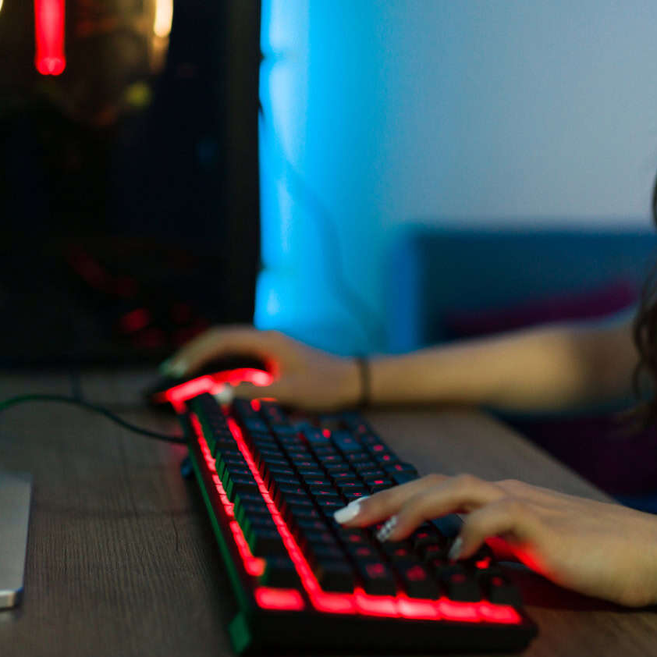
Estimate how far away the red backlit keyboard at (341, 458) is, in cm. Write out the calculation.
Opposite edges: (228, 628), (537, 628)
Physical size ≈ 15.1 cm
Apparent size = 537 - 228 = 309 px
Focal length ≈ 1000 px
Depth = focal length × physical size / apparent size = 1000 × 15.1 / 309 = 48.9 cm
